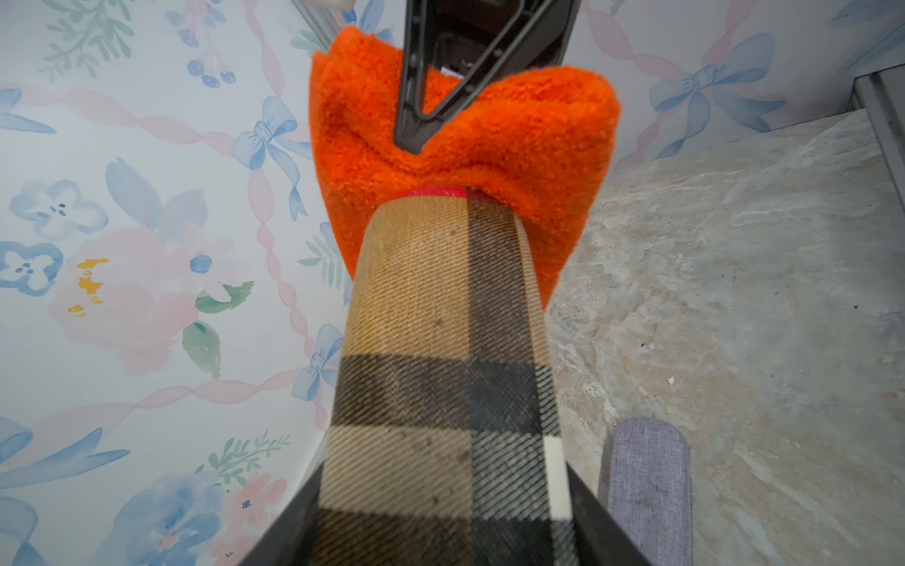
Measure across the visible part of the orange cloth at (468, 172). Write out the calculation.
Real span ~ 10.8 cm
Edges: (311, 144), (595, 196)
Span in pixels = sqrt((595 - 311)**2 + (196 - 144)**2) = 289 px
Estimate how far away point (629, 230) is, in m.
0.491
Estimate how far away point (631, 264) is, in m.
0.456
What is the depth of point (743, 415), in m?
0.299
